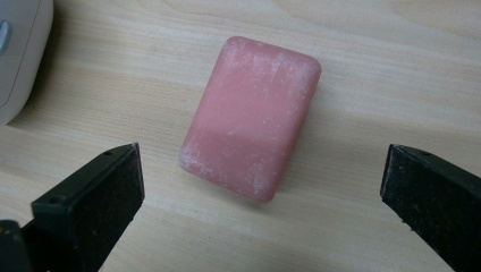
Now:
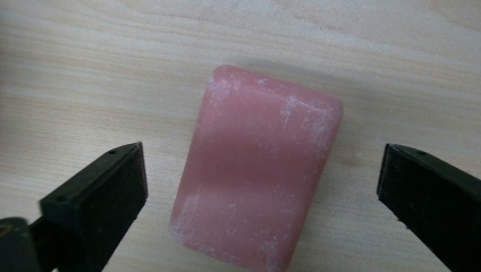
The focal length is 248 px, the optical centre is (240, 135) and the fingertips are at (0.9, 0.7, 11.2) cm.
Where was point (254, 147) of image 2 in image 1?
[251, 88]
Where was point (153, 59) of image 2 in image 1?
[185, 43]
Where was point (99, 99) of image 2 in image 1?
[140, 71]
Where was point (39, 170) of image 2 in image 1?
[84, 124]
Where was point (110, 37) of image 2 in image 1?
[156, 28]
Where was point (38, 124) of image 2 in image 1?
[91, 88]
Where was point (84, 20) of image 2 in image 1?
[140, 17]
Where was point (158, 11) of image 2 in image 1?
[193, 11]
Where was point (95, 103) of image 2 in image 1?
[137, 74]
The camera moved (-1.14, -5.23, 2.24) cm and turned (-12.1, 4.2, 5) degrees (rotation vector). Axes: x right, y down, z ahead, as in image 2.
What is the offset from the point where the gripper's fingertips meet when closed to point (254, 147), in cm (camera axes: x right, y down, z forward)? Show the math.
Same point in image 1: (251, 88)
Lens distortion: small
With the camera's turn undone = (251, 88) rotated by (12.1, -4.2, -5) degrees = (226, 31)
Shift in y = 31 - 147 = -116 px
Pixels from centre = 31 - 135 = -104 px
Depth = (focal length * move down - pixels from centre * move ahead) / shift = (248 * (-5.23) - (-104) * 2.24) / (-116) = (-1297.04 - (-232.96)) / (-116) = -1064.08 / (-116) = 9.2 cm
Right of the camera = (x - centre x) * depth / focal length = (254 - 240) * 9.2 / 248 = 0.5 cm
Down from the camera = (y - centre y) * depth / focal length = (147 - 135) * 9.2 / 248 = 0.4 cm
Offset = (right, down, depth) - fingertips = (0.5, 0.4, 9.2) - (0.9, 0.7, 11.2) = (-0.4, -0.3, -2.0) cm
Would closing now pinch that exact spot? yes
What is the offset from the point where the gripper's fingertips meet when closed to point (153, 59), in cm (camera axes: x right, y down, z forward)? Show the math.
Same point in image 1: (185, 43)
Lens distortion: small
With the camera's turn undone = (185, 43) rotated by (12.1, -4.2, -5) degrees = (147, -19)
Shift in y = -19 - 59 = -78 px
Pixels from centre = -19 - 135 = -154 px
Depth = (focal length * move down - pixels from centre * move ahead) / shift = (248 * (-5.23) - (-154) * 2.24) / (-78) = (-1297.04 - (-344.96)) / (-78) = -952.08 / (-78) = 12.2 cm
Right of the camera = (x - centre x) * depth / focal length = (153 - 240) * 12.2 / 248 = -4.3 cm
Down from the camera = (y - centre y) * depth / focal length = (59 - 135) * 12.2 / 248 = -3.7 cm
Offset = (right, down, depth) - fingertips = (-4.3, -3.7, 12.2) - (0.9, 0.7, 11.2) = (-5.2, -4.4, 1.0) cm
Would closing now pinch that exact spot? no
